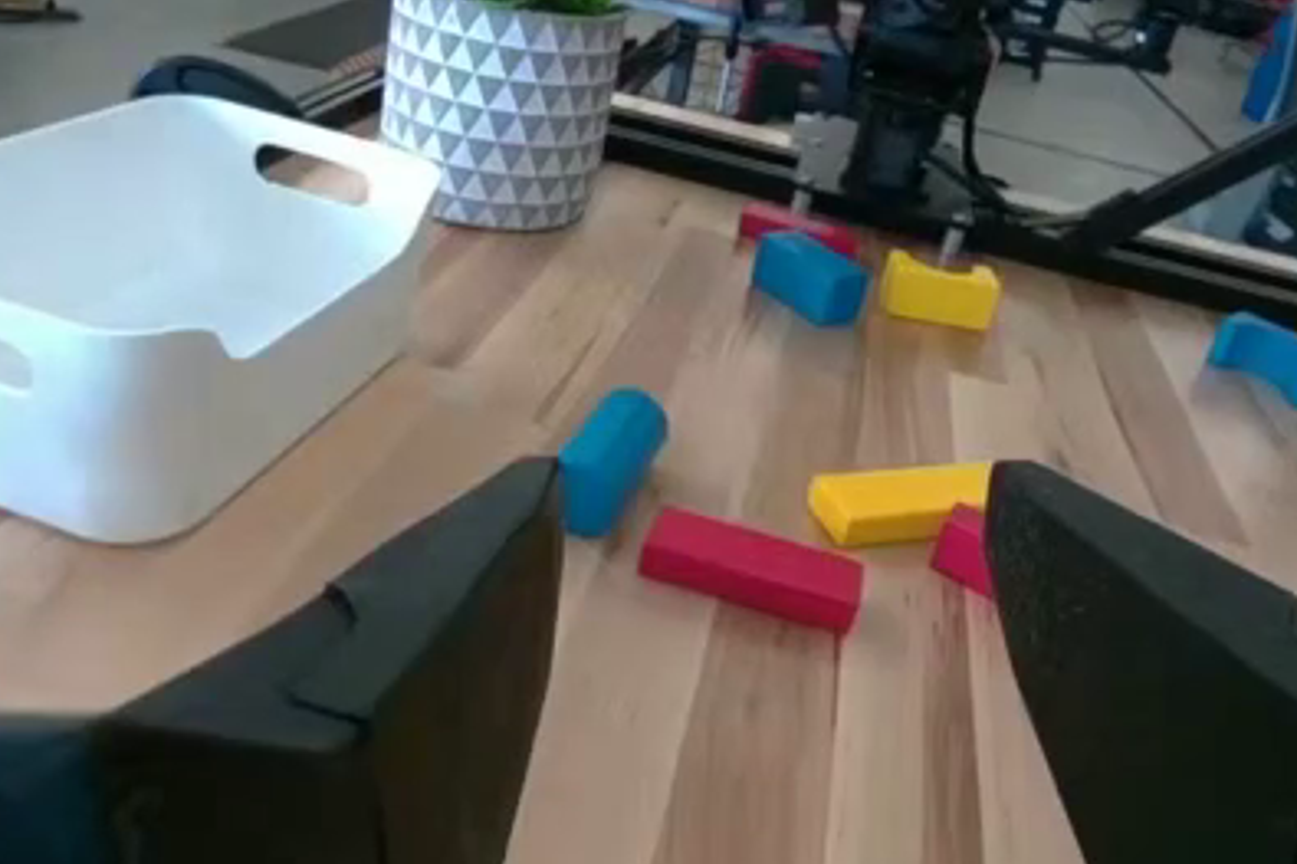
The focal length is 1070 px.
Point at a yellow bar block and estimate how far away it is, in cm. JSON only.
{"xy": [934, 297], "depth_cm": 61.1}
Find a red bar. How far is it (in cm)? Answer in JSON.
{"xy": [707, 553], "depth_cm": 36.7}
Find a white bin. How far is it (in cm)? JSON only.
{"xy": [87, 366], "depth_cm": 29.7}
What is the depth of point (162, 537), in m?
0.34
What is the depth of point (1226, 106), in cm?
379.6
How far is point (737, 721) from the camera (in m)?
0.32
